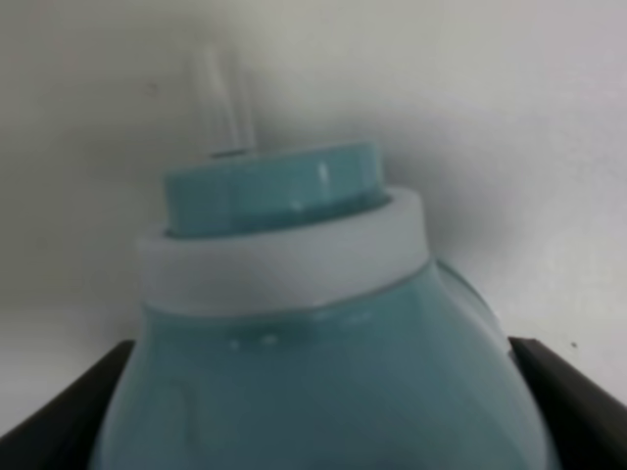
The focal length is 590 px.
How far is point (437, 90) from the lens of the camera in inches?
5.45

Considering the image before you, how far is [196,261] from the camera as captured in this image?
14.4 cm

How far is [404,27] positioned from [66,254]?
0.328 ft

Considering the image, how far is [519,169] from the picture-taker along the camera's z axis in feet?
0.468

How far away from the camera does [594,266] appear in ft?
0.486

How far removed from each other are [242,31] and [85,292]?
0.077m

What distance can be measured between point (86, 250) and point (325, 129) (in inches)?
2.68

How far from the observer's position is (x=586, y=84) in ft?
0.450

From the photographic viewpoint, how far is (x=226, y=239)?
0.143 metres

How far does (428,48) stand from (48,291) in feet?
0.369

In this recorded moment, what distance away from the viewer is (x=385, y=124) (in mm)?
141

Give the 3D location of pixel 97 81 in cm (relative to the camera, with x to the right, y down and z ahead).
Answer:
(-5.0, -3.7, 14.1)

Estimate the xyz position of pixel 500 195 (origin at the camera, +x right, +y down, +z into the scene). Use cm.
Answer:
(4.6, -1.1, 14.4)

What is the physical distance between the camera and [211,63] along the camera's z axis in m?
0.138

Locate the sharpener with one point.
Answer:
[295, 324]
